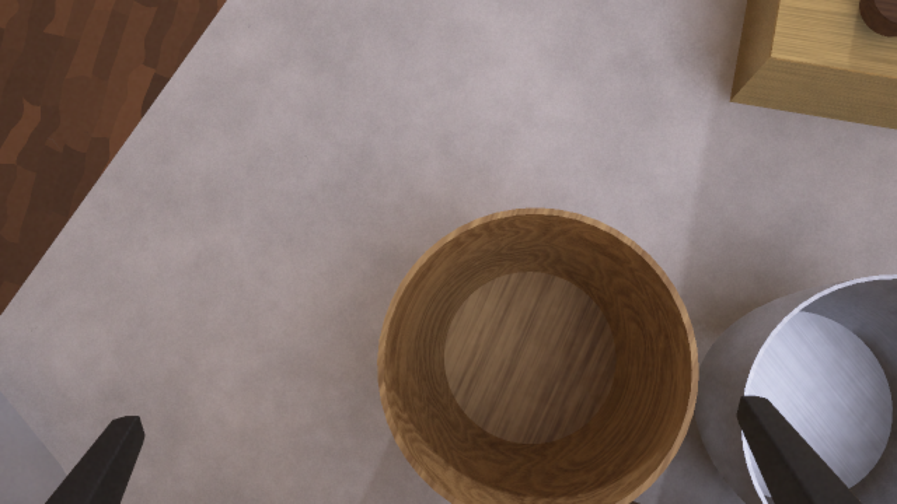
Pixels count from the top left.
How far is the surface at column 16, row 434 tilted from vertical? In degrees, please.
0
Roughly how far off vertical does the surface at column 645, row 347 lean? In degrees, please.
6
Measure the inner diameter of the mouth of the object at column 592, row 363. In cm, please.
9
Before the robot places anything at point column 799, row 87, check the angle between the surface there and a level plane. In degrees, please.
90
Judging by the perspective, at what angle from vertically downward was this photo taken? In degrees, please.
8
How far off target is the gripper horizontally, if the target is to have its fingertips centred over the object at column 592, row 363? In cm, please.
2
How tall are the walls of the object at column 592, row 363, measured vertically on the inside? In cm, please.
10
